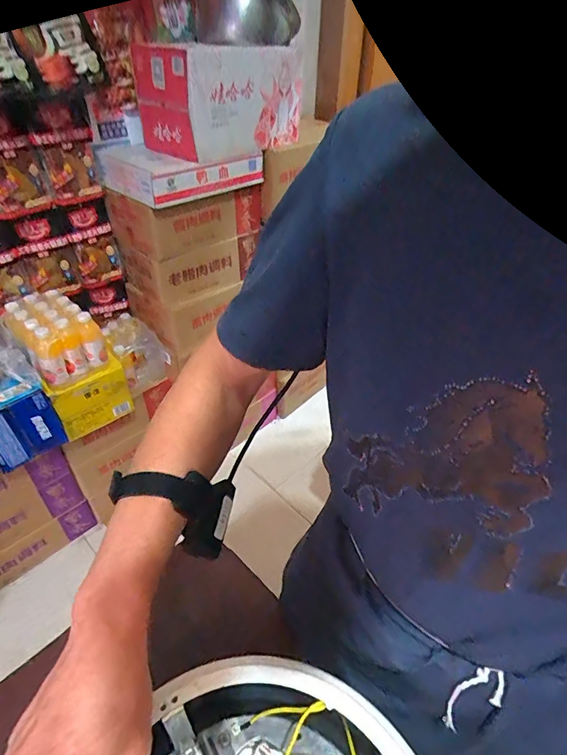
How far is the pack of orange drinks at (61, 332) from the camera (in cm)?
113.5
